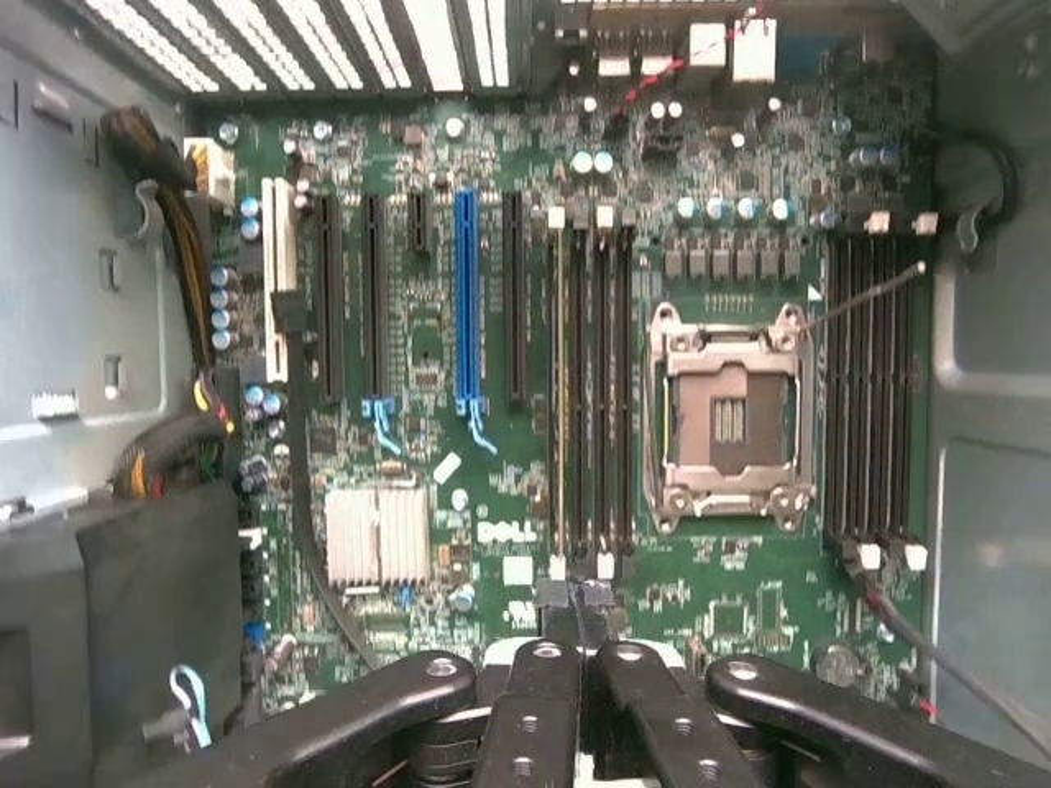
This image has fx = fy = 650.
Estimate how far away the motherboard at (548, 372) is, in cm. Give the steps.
Real span ≈ 30.9 cm
Opposite edges: (241, 378), (928, 365)
Span in the image = √((928 - 241)² + (378 - 365)²) = 687 px
Depth = focal length · real span / span in the image = 650 · 30.9 / 687 = 29.2 cm
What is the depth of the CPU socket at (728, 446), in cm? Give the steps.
Real span ≈ 8.4 cm
Opposite edges: (728, 325), (728, 514)
Span in the image = 514 - 325 = 189 px
Depth = focal length · real span / span in the image = 650 · 8.4 / 189 = 28.9 cm
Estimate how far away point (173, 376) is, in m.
0.271
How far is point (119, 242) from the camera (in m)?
0.237
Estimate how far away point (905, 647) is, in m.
0.299
